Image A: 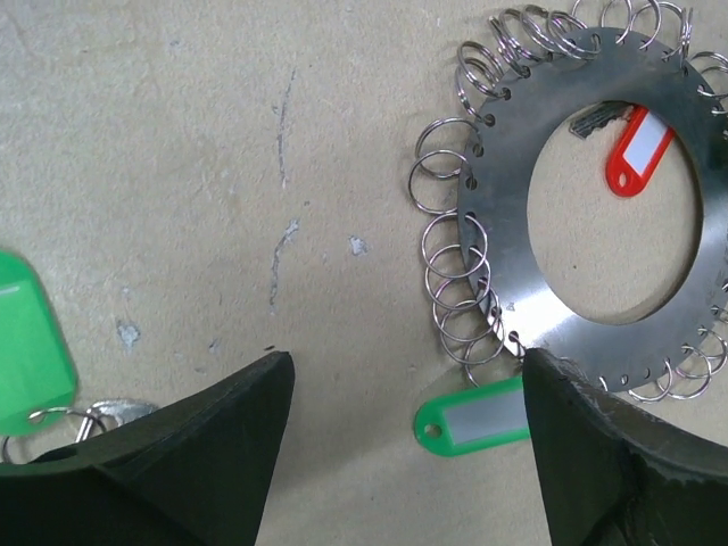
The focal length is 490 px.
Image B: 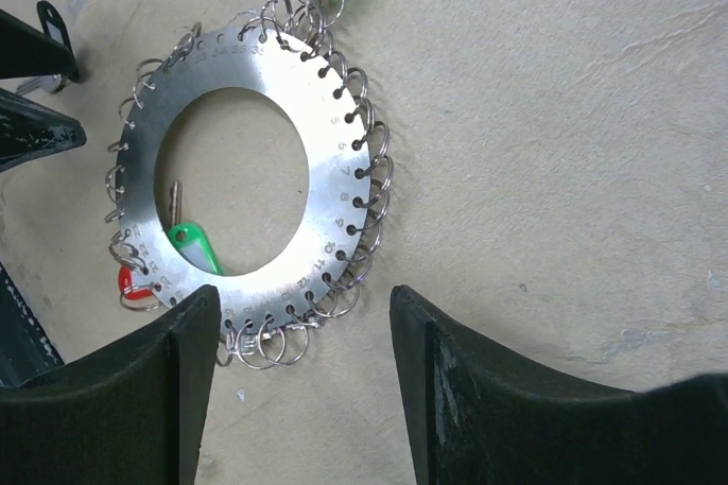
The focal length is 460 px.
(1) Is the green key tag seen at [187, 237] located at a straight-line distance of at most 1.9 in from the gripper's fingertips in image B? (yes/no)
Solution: No.
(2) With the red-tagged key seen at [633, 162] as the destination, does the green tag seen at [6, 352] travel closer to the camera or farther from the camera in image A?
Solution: farther
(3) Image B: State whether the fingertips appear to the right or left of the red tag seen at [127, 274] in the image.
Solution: right
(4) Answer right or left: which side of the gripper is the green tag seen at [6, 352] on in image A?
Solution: left
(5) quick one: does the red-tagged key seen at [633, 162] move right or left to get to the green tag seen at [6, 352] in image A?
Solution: left
